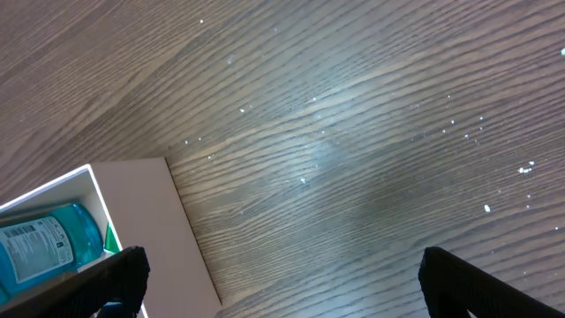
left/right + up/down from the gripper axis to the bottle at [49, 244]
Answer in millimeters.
left 248 mm, down 139 mm
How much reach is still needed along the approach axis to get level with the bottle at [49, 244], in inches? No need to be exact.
6 in
